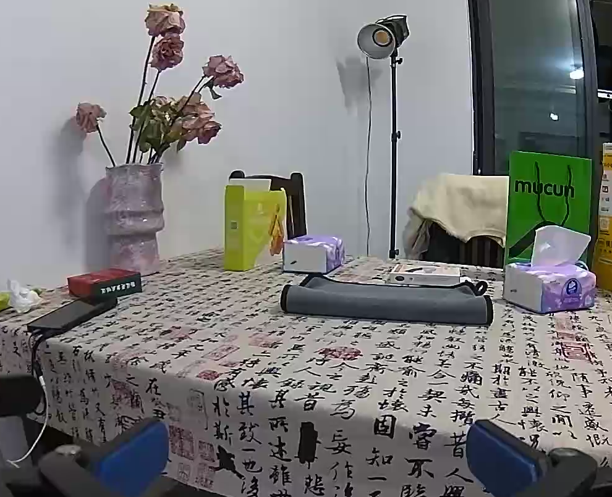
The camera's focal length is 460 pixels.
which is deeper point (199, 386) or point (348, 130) Point (348, 130), by depth.
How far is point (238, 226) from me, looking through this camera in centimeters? 97.9cm, roughly.
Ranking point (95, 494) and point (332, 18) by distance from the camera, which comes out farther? Point (332, 18).
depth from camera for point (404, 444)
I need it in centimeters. It's 33.8cm away.
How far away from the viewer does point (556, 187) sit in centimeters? It's 82.8cm away.
